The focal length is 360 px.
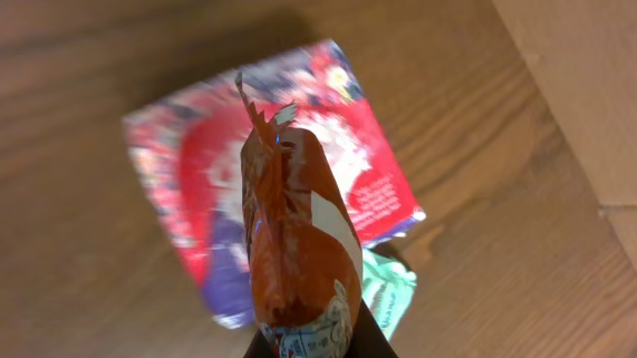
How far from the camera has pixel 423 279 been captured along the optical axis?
27.6cm

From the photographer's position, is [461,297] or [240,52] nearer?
[240,52]

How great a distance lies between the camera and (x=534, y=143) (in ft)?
1.072

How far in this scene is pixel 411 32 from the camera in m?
0.295

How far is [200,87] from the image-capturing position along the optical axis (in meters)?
0.182

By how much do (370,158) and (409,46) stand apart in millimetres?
136

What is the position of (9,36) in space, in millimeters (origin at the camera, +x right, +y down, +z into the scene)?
(-177, -82, 201)

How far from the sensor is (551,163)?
1.085 ft

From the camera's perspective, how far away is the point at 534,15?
0.311m

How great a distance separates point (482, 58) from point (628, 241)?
0.742ft

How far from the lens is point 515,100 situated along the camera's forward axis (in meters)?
0.325

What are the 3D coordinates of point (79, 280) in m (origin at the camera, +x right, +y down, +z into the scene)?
(-0.137, 0.058, 0.201)

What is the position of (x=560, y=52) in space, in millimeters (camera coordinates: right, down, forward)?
(204, -107, 310)

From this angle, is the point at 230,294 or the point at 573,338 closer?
the point at 230,294

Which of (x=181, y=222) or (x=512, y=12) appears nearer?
(x=181, y=222)

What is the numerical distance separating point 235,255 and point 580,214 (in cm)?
32.2

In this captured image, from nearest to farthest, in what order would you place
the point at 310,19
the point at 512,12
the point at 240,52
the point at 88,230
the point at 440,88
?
the point at 88,230 → the point at 240,52 → the point at 310,19 → the point at 440,88 → the point at 512,12

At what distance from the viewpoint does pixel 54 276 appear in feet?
0.648

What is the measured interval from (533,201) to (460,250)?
90 millimetres

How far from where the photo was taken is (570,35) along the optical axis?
0.977 feet

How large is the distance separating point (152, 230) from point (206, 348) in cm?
8.1

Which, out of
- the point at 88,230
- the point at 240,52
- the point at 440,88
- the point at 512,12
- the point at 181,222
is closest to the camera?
the point at 181,222

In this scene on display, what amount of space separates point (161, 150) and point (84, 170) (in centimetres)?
7.0
